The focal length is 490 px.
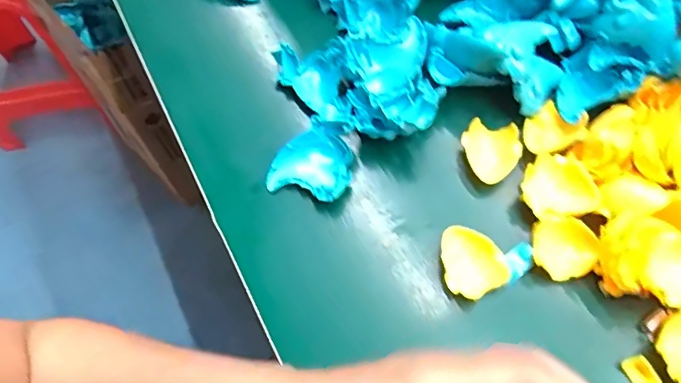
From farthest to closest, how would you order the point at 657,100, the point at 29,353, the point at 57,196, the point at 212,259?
1. the point at 57,196
2. the point at 212,259
3. the point at 657,100
4. the point at 29,353

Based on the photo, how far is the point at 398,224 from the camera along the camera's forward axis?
1.122 feet

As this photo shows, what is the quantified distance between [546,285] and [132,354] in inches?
10.30

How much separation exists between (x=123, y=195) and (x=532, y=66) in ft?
3.455

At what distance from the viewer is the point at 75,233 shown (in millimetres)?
1227

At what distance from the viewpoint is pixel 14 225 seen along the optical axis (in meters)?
1.247

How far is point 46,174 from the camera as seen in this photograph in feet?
4.065

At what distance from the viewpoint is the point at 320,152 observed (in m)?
0.359

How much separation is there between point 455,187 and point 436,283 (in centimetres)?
7.8

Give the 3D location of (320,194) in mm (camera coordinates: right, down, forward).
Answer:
(-14, 2, 342)

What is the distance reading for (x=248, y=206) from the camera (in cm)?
36.1

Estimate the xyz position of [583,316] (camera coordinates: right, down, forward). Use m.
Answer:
(0.155, 0.080, 0.316)

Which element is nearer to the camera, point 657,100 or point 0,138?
point 657,100

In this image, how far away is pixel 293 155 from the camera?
35.6 cm

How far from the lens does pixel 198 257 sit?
1121 millimetres

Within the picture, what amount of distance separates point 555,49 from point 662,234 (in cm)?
16.8

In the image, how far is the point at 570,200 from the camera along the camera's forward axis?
0.324 metres

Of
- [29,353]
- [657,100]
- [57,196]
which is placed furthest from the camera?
[57,196]

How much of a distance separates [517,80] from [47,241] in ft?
4.113

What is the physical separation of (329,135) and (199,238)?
0.839 meters

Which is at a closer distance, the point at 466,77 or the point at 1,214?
the point at 466,77

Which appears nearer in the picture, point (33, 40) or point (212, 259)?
point (212, 259)

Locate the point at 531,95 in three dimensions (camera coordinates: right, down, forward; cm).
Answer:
(13.9, -7.0, 35.9)
